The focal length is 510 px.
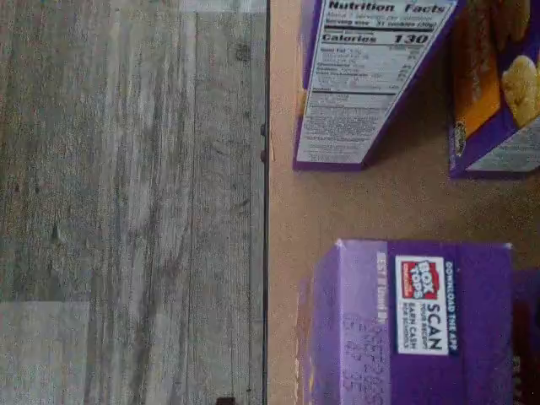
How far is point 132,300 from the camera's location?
0.40 meters

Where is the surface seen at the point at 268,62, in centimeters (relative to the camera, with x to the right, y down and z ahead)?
(-0.6, -10.8, 37.0)

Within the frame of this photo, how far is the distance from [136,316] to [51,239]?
0.09 metres

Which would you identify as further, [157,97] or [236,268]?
[157,97]

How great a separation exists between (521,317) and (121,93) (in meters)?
0.34

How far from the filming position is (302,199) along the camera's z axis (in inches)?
13.53

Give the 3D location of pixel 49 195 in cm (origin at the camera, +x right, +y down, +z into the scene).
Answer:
(-18.3, -1.3, 41.0)

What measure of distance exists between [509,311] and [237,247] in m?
0.29

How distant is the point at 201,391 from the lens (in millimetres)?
384

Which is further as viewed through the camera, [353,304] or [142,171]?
[142,171]

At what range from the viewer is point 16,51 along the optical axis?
434mm

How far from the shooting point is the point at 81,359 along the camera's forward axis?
15.21 inches

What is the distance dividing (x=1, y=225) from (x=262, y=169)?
212mm

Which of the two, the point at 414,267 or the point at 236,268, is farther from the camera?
the point at 236,268

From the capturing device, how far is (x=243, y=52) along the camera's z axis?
43.9 centimetres

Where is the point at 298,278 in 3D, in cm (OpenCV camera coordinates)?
(1.4, 4.4, 33.4)

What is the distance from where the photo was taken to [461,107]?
319 mm

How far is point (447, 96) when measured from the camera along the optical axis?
0.35 meters

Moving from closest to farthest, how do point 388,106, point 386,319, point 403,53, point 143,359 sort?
point 386,319, point 403,53, point 388,106, point 143,359

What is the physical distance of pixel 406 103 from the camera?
354 millimetres

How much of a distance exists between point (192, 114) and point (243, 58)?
66mm

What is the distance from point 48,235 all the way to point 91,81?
0.13 m

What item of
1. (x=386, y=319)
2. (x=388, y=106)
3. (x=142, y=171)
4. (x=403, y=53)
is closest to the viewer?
(x=386, y=319)
